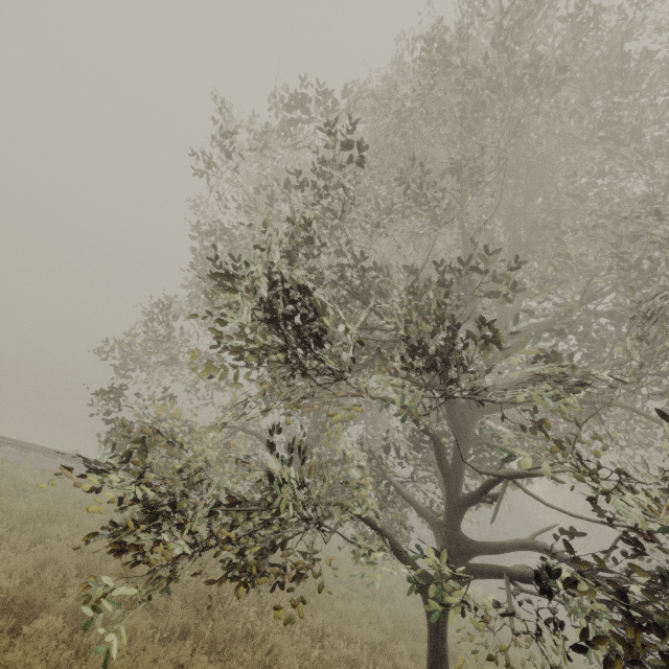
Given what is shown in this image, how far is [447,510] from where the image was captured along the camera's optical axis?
632 centimetres

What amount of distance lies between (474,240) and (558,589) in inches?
191

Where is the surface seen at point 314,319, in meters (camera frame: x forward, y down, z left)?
(3.44, -0.16, 0.21)

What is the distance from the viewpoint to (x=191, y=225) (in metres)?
8.87

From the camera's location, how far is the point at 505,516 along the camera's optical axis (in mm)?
32188

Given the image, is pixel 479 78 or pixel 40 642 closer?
pixel 40 642

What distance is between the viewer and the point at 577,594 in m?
2.98

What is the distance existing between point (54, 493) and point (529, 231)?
1699cm

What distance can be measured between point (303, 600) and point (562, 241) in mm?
8521

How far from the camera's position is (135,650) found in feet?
16.6

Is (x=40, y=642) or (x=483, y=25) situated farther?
(x=483, y=25)

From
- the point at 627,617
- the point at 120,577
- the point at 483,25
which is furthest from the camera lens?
the point at 483,25

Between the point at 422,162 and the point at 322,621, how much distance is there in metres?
10.3

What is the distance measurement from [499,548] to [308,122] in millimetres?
9094

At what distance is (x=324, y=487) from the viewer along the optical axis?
335cm

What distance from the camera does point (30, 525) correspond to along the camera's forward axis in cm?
829

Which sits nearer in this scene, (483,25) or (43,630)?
(43,630)

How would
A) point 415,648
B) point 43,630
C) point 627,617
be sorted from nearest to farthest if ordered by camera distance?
point 627,617
point 43,630
point 415,648

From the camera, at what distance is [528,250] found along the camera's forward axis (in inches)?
330

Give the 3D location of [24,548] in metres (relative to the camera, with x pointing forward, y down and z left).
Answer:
(7.09, 4.53, 6.57)

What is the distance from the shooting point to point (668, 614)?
2898mm

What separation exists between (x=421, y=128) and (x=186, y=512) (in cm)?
843

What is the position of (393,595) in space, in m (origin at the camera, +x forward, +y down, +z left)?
(14.63, 11.41, -2.58)
